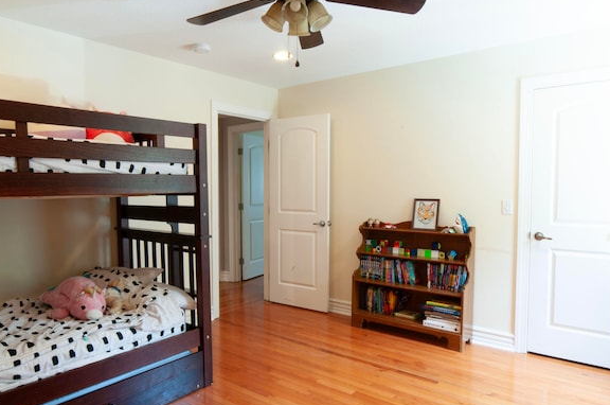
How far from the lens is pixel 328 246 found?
156 inches

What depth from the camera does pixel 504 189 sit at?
312cm

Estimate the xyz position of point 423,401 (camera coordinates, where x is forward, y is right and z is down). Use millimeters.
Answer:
(2343, 683, 1151)

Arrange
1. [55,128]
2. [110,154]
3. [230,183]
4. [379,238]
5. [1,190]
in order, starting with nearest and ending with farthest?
[1,190], [110,154], [55,128], [379,238], [230,183]

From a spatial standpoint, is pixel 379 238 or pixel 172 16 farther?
pixel 379 238

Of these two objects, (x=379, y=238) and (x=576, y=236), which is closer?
(x=576, y=236)

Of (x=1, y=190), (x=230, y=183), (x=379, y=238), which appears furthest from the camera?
(x=230, y=183)

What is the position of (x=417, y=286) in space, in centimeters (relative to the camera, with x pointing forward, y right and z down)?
(333, 93, 69)

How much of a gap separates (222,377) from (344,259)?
5.72ft

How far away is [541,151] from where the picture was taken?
9.74 ft

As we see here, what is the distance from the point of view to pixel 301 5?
1.76 metres

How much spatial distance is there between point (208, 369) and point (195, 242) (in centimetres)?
80

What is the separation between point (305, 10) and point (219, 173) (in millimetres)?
3810

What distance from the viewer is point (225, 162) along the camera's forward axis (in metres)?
5.31

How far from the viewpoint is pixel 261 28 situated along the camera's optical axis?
104 inches

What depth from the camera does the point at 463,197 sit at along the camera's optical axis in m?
3.30

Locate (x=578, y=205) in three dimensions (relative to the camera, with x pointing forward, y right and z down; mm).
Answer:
(2847, 1909, 19)

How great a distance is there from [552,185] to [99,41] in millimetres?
3432

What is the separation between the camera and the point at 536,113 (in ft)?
9.78

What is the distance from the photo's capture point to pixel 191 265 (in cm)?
247

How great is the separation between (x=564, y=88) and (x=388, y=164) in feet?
4.65

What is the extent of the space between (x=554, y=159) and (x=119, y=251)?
3281 millimetres
